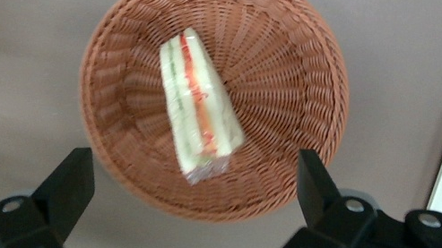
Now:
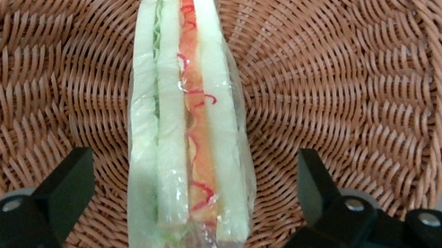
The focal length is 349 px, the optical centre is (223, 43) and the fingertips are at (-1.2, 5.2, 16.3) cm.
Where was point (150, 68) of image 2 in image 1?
[172, 86]
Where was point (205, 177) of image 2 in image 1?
[208, 131]
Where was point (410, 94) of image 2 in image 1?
[325, 99]
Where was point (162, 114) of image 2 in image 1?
[183, 107]
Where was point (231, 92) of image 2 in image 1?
[214, 90]
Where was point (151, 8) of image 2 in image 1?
[166, 52]
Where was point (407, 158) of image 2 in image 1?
[319, 135]
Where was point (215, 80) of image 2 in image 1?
[205, 85]
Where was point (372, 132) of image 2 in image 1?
[306, 119]
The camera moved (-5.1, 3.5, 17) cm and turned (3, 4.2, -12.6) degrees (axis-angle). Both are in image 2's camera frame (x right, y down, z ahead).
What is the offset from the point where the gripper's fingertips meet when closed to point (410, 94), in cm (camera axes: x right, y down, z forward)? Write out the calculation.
Same point in image 1: (325, 99)
Lens distortion: small
Without the rotation = (325, 99) rotated by (-3, -4.2, 12.6) degrees = (282, 135)
Disparity in x = 282 - 410 = -128 px
Pixels from centre = 282 - 223 = 59 px
Depth = (focal length · move right - pixels from centre · move ahead) / disparity = (349 · (-5.1) - 59 · 17) / (-128) = (-1779.9 - 1003) / (-128) = -2782.9 / (-128) = 21.7 cm
Right of the camera = (x - centre x) · depth / focal length = (410 - 223) · 21.7 / 349 = 11.6 cm
Down from the camera = (y - centre y) · depth / focal length = (94 - 43) · 21.7 / 349 = 3.2 cm
From the fingertips = (right, down, depth) - fingertips = (11.6, 3.2, 21.7) - (-1.2, 5.2, 16.3) = (12.8, -2.0, 5.4) cm
Between the fingers? no
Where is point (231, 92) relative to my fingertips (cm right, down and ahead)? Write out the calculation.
Same point in image 1: (214, 90)
Lens distortion: small
Without the rotation = (214, 90) rotated by (-3, -4.2, 12.6) degrees = (176, 103)
Disparity in x = 176 - 231 = -55 px
Pixels from centre = 176 - 223 = -47 px
Depth = (focal length · move right - pixels from centre · move ahead) / disparity = (349 · (-5.1) - (-47) · 17) / (-55) = (-1779.9 - (-799)) / (-55) = -980.9 / (-55) = 17.8 cm
Right of the camera = (x - centre x) · depth / focal length = (231 - 223) · 17.8 / 349 = 0.4 cm
Down from the camera = (y - centre y) · depth / focal length = (92 - 43) · 17.8 / 349 = 2.5 cm
From the fingertips = (right, down, depth) - fingertips = (0.4, 2.5, 17.8) - (-1.2, 5.2, 16.3) = (1.6, -2.7, 1.5) cm
Between the fingers? no
